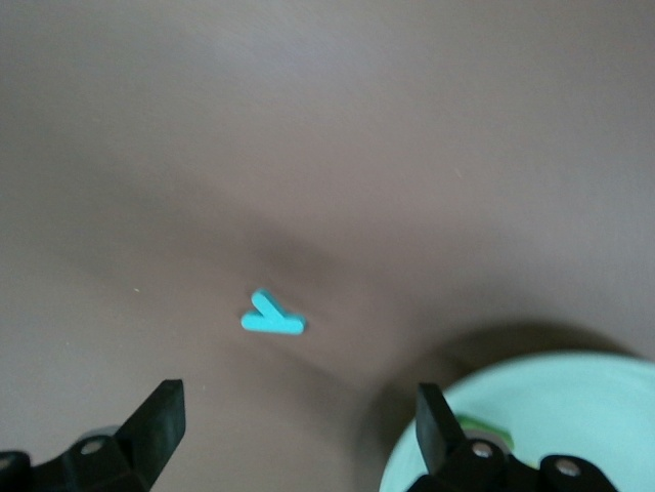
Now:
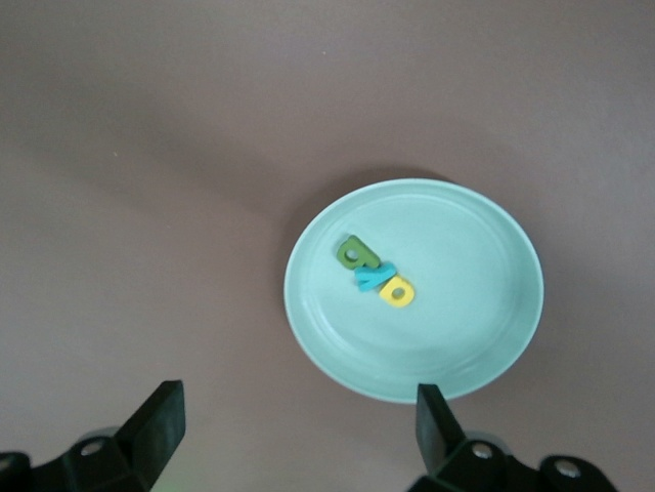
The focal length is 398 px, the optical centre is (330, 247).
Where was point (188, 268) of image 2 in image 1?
[226, 443]
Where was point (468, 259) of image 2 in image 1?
[641, 456]
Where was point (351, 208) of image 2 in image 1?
[483, 385]
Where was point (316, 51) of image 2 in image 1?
[448, 173]
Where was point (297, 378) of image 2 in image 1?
out of view
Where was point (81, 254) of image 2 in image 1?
[69, 418]
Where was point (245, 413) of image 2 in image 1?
out of view
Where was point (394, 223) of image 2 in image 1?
[537, 403]
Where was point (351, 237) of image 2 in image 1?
[475, 420]
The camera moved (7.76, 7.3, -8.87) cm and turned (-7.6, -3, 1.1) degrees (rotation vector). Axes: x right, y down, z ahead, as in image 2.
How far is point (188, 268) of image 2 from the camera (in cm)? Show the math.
In image 1: (226, 443)
Lens distortion: small
Without the rotation = (226, 443) rotated by (7.6, 3, -1.1) degrees = (256, 381)
Parallax in y = 381 - 268 = 113 px
Pixels from centre = 381 - 247 = 134 px
Depth = (focal length × move down - pixels from centre × move ahead) / parallax = (398 × 7.3 - 134 × (-8.87)) / 113 = (2905.4 - (-1188.58)) / 113 = 4093.98 / 113 = 36.2 cm
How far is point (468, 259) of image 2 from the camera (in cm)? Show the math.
In image 1: (641, 456)
Lens distortion: small
Without the rotation = (641, 456) rotated by (7.6, 3, -1.1) degrees = (660, 394)
Parallax in x = 660 - 468 = 192 px
Pixels from centre = 660 - 330 = 330 px
Depth = (focal length × move right - pixels from centre × move ahead) / parallax = (398 × 7.76 - 330 × (-8.87)) / 192 = (3088.48 - (-2927.1)) / 192 = 6015.58 / 192 = 31.3 cm
